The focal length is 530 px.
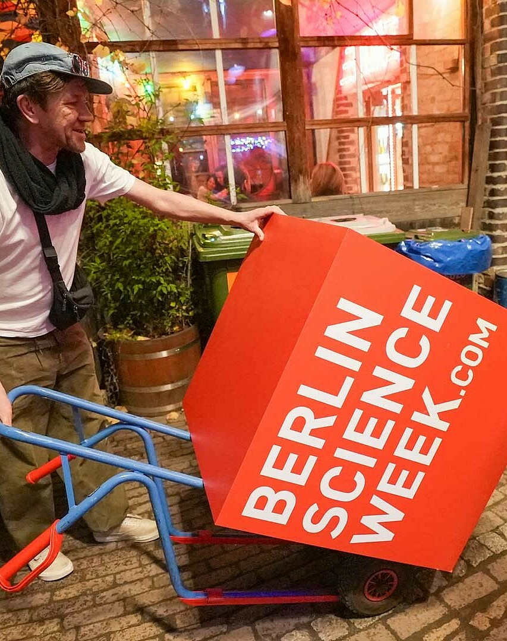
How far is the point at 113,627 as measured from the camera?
210 cm

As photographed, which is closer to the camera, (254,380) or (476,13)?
(254,380)

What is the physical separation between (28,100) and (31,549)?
143cm

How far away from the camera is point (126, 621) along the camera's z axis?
6.96 feet

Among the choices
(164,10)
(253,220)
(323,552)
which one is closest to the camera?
(253,220)

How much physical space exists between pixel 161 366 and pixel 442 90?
326cm

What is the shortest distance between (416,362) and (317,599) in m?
0.98

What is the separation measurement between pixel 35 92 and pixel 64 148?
202 mm

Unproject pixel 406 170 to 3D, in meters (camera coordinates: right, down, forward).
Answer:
(1.32, -1.29, 4.57)

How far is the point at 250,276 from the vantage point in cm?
204

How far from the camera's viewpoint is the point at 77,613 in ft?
7.18

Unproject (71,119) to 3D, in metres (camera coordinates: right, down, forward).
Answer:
(-0.64, -0.70, 1.86)

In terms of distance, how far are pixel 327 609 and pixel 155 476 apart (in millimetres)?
956

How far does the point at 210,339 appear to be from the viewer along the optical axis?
7.39 ft

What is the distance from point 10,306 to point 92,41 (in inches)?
101

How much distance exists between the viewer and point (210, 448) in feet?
6.08

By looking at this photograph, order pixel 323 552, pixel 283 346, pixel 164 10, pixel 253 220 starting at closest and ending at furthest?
pixel 283 346 < pixel 253 220 < pixel 323 552 < pixel 164 10

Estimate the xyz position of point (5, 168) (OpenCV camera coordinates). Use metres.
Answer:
(-0.84, -0.52, 1.81)

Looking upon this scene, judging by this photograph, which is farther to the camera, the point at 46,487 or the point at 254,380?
the point at 46,487

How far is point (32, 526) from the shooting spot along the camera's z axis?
7.77ft

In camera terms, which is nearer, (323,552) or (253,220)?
(253,220)

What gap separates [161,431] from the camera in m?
2.13

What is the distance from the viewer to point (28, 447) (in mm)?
2258
